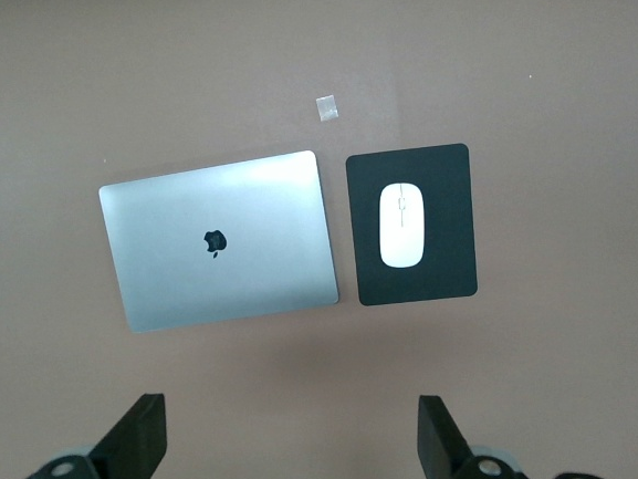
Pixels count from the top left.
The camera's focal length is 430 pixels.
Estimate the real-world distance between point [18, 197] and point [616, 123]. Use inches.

~32.3in

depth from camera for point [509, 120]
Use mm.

~560mm

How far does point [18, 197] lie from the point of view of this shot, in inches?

~23.7in

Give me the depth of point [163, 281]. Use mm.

~595mm

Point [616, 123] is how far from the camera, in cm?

~55.4cm

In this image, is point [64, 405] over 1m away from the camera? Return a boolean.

false

